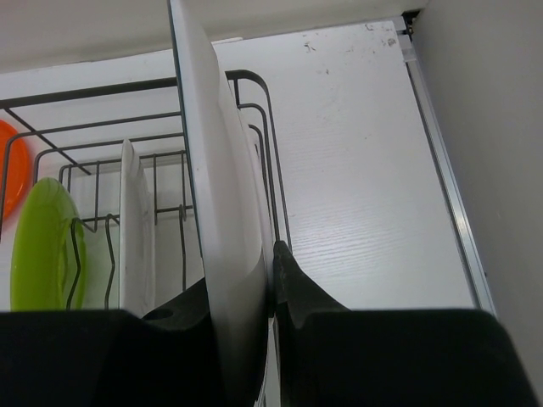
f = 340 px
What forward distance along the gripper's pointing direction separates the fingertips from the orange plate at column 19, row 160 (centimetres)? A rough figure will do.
Roughly 19 centimetres ahead of the tips.
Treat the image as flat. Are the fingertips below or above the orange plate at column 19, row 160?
In the image, the fingertips are below the orange plate at column 19, row 160.
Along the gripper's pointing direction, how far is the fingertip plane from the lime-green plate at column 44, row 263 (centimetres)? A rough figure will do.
Still 3 centimetres.
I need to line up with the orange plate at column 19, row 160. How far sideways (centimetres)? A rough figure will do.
That's 27 centimetres left.
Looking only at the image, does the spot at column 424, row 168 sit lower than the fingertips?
No.
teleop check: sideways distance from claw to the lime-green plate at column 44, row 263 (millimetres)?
Around 148 millimetres left.
